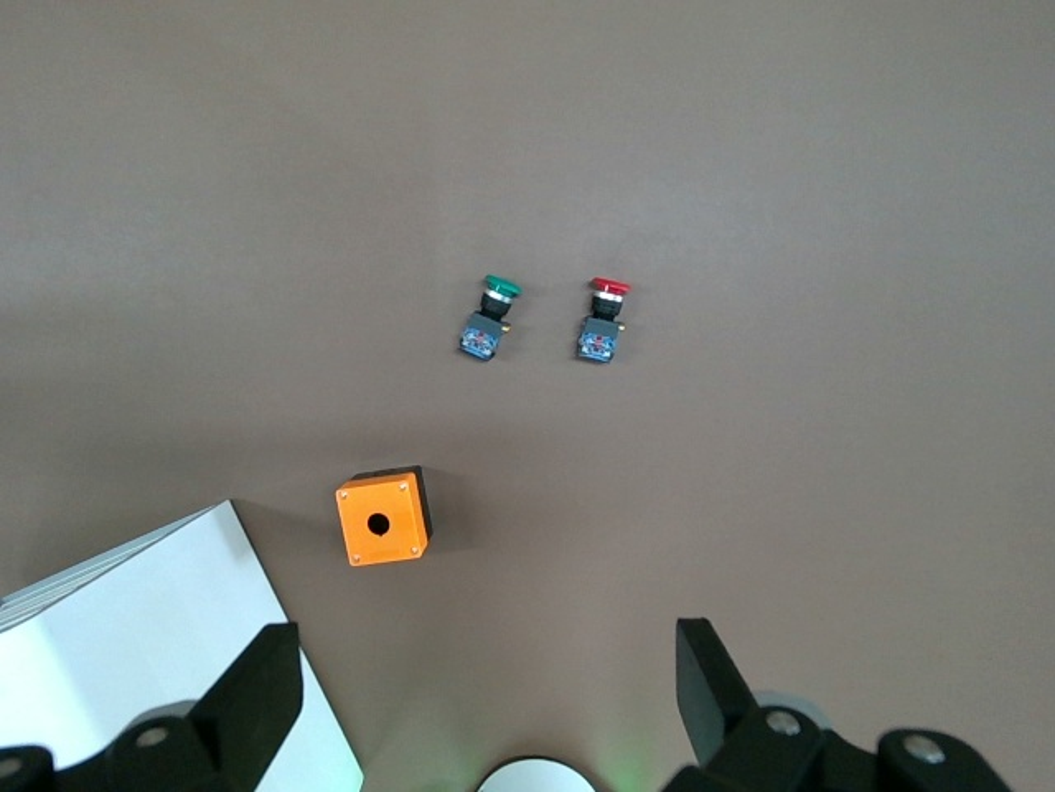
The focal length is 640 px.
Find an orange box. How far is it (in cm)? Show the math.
Position in the image: (383, 507)
Opposite edges: (377, 473), (391, 561)
Apparent size = sqrt((391 - 377)^2 + (561 - 473)^2) = 89 px
True size ≈ 8.6 cm
Depth = focal length * true size / apparent size = 640 * 8.6 / 89 = 61.8 cm
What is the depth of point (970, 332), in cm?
62.9
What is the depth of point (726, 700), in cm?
11.5
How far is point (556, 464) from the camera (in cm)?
66.4
